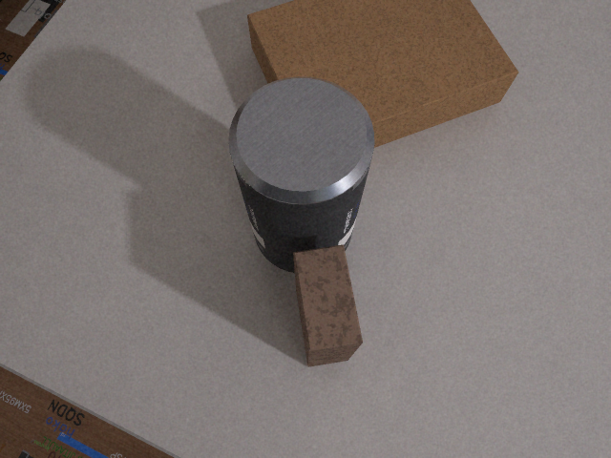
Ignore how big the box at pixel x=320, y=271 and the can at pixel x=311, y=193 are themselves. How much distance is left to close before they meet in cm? 1 cm
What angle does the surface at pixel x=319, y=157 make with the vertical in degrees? 90°
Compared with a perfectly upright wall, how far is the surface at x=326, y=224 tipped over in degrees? 0°
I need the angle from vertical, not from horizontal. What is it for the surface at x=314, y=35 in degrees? 90°
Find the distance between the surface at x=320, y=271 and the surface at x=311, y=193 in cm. 4 cm
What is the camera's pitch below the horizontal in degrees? 69°
